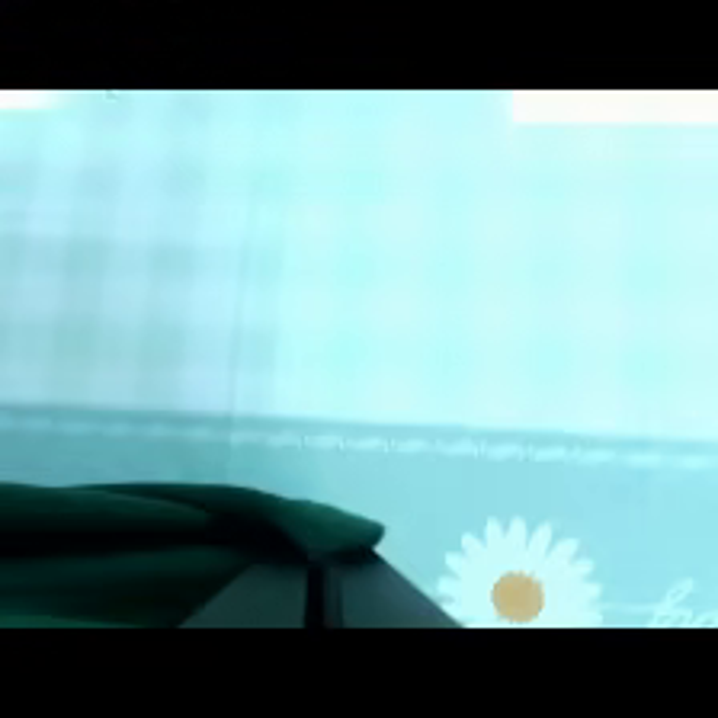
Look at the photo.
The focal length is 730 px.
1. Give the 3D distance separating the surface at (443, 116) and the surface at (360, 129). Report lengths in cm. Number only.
6.5
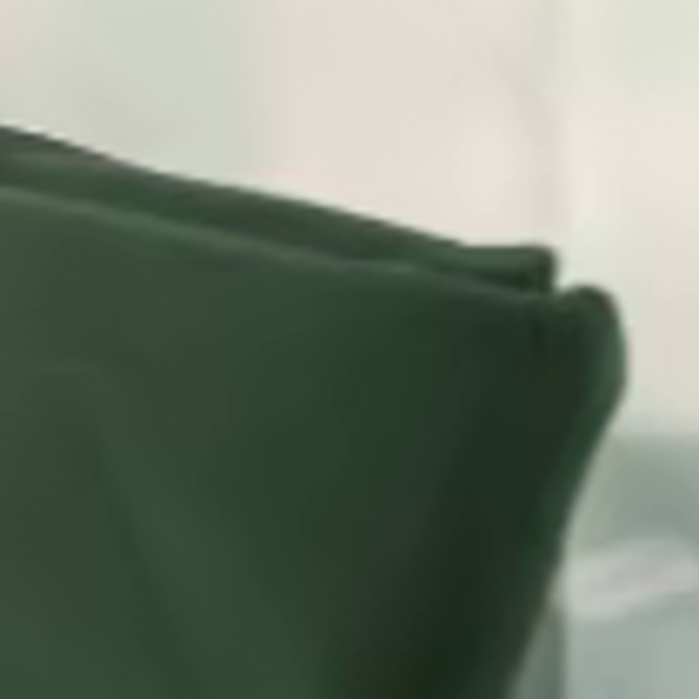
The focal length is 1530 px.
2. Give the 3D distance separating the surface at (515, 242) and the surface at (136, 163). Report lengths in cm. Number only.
7.0
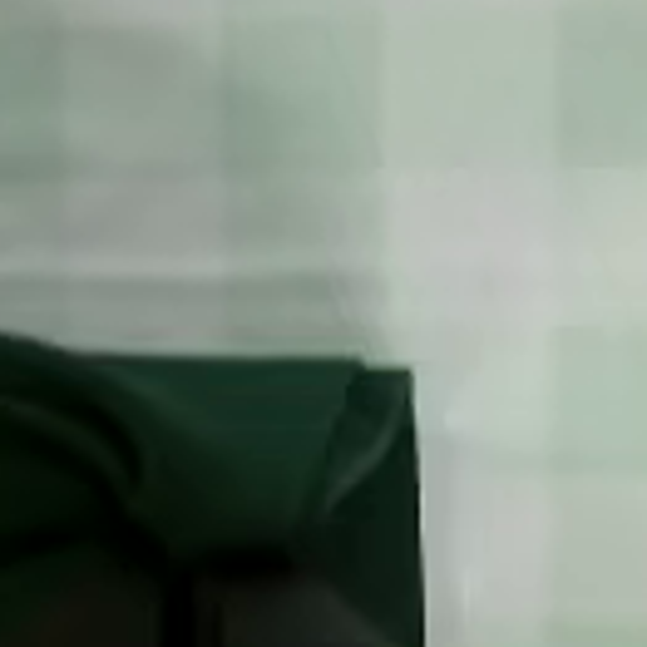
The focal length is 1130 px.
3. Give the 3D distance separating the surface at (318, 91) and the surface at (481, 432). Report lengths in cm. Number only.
9.7
